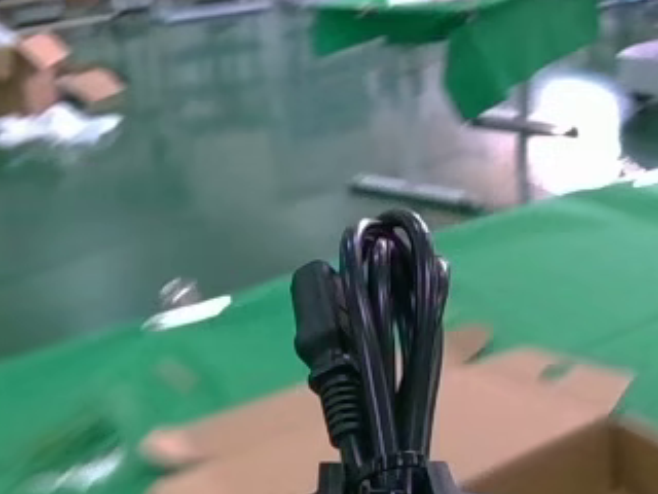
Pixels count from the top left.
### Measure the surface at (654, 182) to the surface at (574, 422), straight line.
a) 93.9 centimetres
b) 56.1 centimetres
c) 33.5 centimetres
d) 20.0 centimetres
b) 56.1 centimetres

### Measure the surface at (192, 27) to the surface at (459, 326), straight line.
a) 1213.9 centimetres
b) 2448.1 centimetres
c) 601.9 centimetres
c) 601.9 centimetres

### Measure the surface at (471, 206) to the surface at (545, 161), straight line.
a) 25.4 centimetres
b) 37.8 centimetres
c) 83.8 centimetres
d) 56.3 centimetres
d) 56.3 centimetres

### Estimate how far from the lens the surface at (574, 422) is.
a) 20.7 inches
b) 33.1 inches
a) 20.7 inches

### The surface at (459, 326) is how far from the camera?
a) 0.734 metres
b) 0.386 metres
a) 0.734 metres

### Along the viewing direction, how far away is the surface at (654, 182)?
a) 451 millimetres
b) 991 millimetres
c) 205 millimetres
b) 991 millimetres

